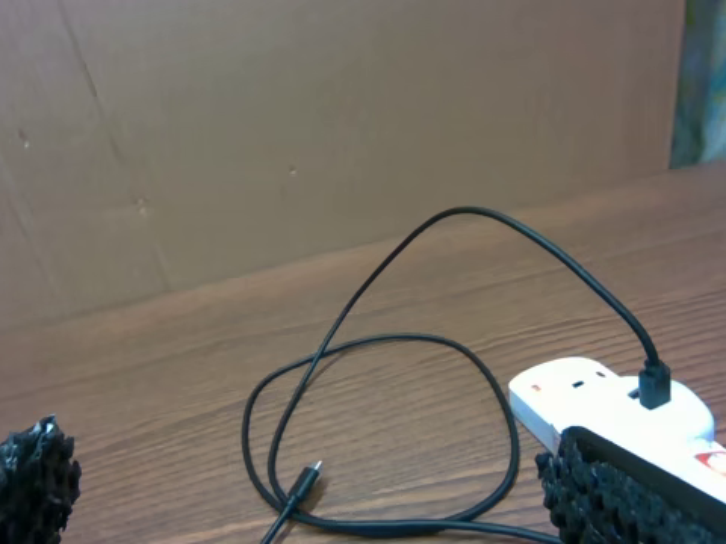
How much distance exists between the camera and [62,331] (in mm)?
586

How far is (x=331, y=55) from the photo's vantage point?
548 millimetres

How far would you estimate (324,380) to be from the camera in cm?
41.1

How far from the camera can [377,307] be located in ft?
1.64

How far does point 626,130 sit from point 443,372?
44.4cm

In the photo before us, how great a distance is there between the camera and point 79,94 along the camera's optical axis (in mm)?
521

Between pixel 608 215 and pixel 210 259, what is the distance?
0.48 meters

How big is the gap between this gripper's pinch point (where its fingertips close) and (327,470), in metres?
0.25

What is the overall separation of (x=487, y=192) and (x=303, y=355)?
1.122 feet

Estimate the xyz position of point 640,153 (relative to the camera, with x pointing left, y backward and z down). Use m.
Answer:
(-0.353, -0.657, -0.152)

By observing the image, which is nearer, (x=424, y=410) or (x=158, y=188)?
(x=424, y=410)

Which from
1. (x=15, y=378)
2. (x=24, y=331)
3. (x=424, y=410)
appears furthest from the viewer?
(x=24, y=331)

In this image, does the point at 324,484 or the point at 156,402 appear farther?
the point at 156,402

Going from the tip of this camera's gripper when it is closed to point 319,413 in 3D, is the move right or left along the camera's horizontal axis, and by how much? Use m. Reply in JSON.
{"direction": "left", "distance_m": 0.025}

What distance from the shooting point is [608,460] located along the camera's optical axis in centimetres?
8.3

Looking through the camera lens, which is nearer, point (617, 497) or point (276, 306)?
point (617, 497)

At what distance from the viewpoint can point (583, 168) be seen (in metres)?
0.65

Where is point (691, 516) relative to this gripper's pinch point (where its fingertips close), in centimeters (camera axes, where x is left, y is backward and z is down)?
(-5.0, 2.9, -0.3)

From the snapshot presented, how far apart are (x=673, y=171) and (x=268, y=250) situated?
53.2 cm

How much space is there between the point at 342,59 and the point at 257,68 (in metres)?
0.10

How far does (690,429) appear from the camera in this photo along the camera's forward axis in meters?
0.25

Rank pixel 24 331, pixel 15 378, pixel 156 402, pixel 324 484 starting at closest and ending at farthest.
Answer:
pixel 324 484 → pixel 156 402 → pixel 15 378 → pixel 24 331

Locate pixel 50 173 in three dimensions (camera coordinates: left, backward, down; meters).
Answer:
(0.371, -0.549, -0.118)

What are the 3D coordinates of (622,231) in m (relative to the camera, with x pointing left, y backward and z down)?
(-0.274, -0.545, -0.043)

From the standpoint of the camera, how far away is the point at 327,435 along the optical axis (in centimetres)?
35.4

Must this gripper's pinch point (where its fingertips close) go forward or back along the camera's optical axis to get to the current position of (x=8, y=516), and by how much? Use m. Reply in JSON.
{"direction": "back", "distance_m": 0.024}

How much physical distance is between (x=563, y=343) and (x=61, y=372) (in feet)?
1.62
